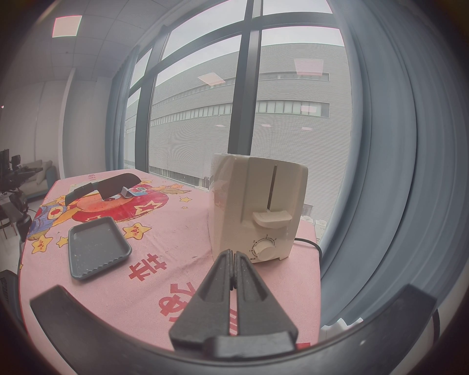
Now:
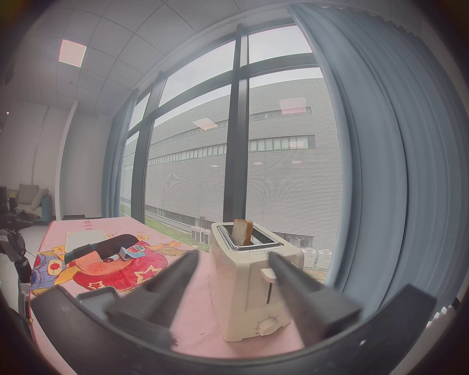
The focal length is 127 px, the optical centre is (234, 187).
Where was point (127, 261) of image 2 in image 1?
[128, 198]
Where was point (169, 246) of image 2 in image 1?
[171, 188]
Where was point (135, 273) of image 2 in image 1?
[135, 207]
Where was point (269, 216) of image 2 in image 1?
hidden
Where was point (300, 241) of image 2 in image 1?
hidden
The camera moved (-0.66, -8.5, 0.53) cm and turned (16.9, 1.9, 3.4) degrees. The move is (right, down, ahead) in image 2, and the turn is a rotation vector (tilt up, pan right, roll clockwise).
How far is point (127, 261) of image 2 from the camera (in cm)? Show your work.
In image 1: (128, 198)
Lens distortion: too large to triangulate
Depth by eye ≈ 29.8 cm
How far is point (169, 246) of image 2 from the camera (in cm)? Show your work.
In image 1: (171, 188)
Lens distortion: too large to triangulate
Depth by eye ≈ 46.9 cm
